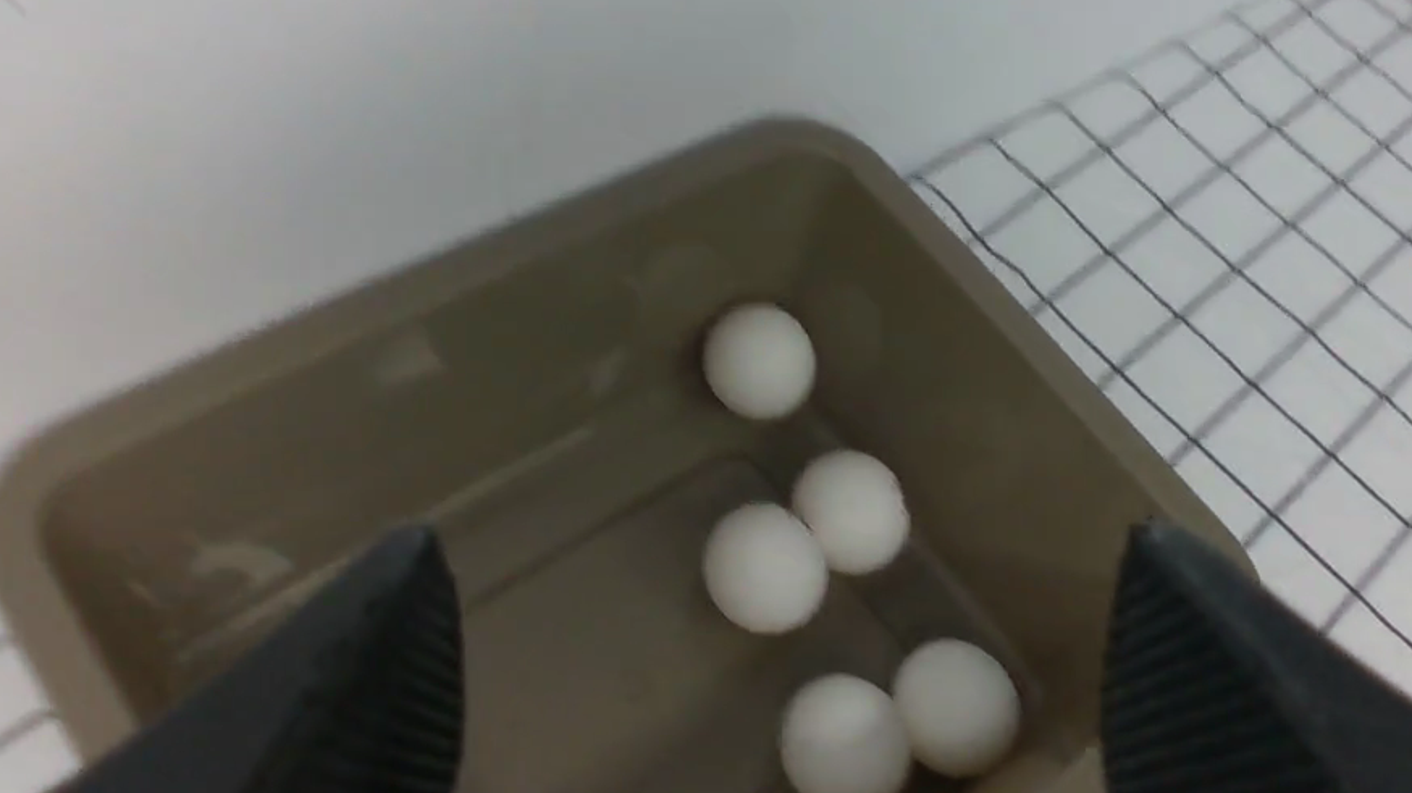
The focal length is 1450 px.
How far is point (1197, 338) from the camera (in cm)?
66.5
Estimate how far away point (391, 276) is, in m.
0.429
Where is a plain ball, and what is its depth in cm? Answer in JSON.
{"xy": [847, 758], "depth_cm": 47.1}
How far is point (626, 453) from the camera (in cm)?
53.5
